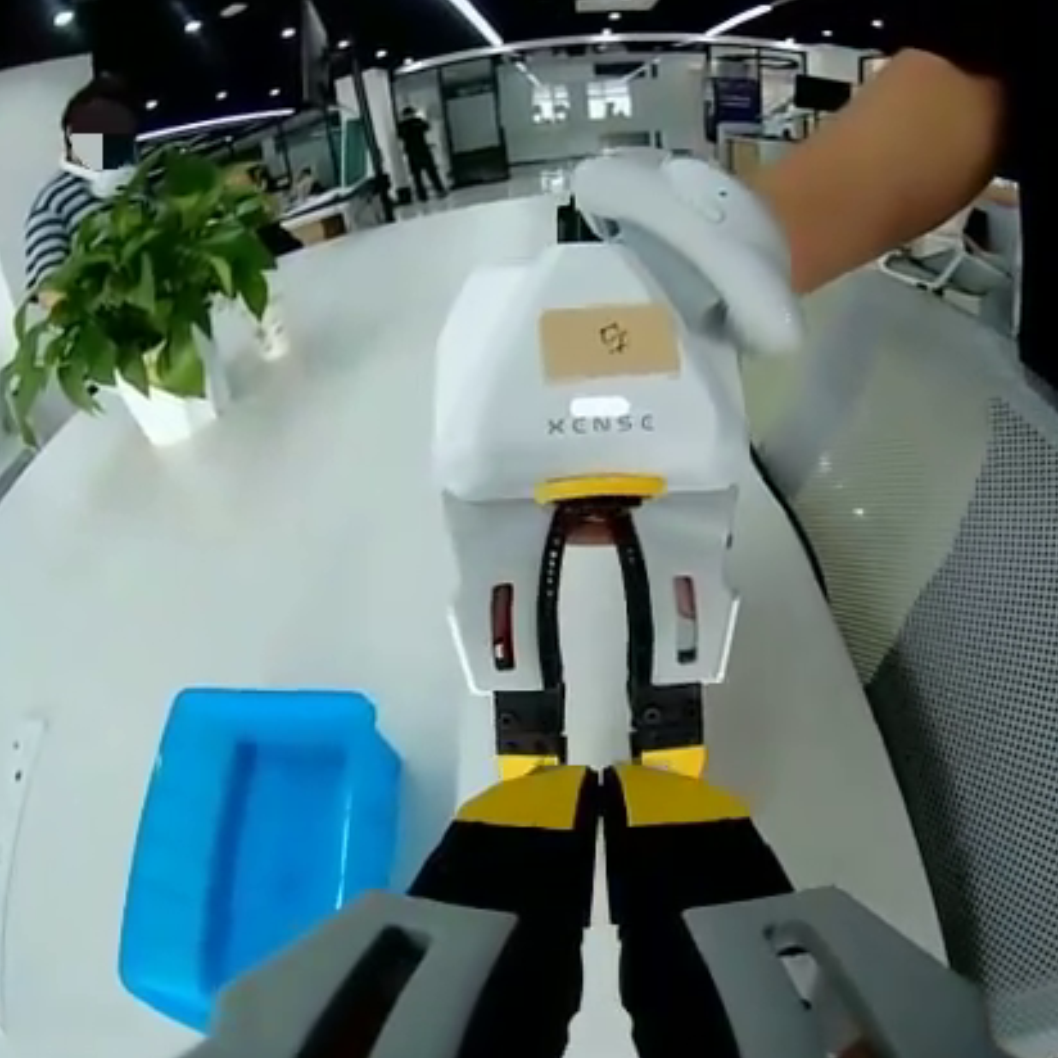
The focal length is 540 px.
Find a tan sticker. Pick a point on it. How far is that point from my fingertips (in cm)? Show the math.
Where the fingertips would meet: at (610, 773), depth ≈ 11.6 cm
Tan sticker: at (599, 340), depth ≈ 9.4 cm
Forward = object depth - fingertip depth = 9.4 - 11.6 = -2.2 cm
Right of the fingertips ≈ -0.3 cm
Down from the fingertips ≈ -9.1 cm
Distance = √(forward² + right² + down²) = √((-2.2)² + (-0.3)² + (-9.1)²) = 9.4 cm
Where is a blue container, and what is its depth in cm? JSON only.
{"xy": [268, 815], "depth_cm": 20.8}
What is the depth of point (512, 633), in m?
0.159
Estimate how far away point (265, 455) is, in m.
0.463
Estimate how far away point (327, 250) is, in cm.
128.3
